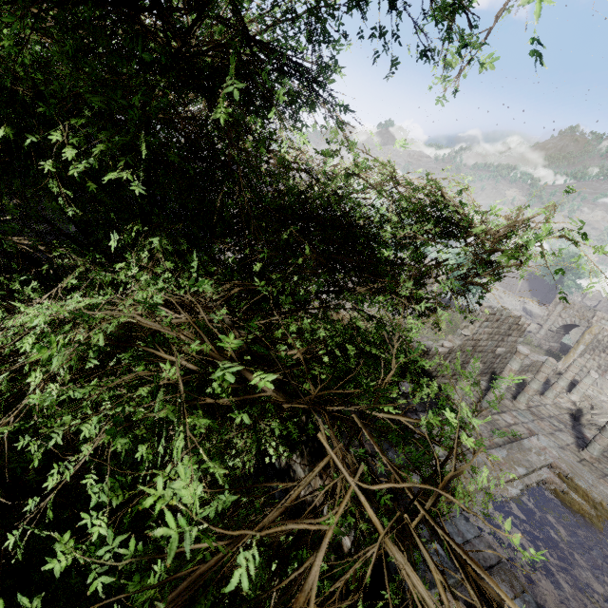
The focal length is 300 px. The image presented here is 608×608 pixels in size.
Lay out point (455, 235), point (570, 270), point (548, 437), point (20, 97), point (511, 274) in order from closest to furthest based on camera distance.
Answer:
1. point (20, 97)
2. point (455, 235)
3. point (548, 437)
4. point (570, 270)
5. point (511, 274)

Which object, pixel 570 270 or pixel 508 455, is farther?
pixel 570 270

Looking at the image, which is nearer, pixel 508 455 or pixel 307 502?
pixel 307 502

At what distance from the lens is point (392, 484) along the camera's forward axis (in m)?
1.05

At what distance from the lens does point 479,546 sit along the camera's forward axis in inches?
349

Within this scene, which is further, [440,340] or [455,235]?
[440,340]

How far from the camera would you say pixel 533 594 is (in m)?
8.70

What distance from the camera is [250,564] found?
0.78 m

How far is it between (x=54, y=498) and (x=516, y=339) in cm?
2248

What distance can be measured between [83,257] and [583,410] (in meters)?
26.2

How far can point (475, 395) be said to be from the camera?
57.0 ft

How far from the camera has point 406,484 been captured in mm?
1034

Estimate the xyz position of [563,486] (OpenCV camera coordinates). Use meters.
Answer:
(11.24, 7.91, 13.15)

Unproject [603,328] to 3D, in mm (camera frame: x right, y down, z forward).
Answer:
(23493, 1899, 23828)

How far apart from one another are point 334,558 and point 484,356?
56.9 feet

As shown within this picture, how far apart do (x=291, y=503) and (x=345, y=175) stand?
4.09 m

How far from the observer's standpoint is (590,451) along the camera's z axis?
14.8 metres

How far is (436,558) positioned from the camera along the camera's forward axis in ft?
12.4

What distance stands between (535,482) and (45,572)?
16639 mm

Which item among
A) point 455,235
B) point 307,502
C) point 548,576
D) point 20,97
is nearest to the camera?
point 20,97

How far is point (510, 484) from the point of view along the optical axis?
41.2 ft

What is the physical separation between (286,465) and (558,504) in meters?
12.8

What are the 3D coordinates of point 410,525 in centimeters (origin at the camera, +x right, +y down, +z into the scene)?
(35, 74, 101)
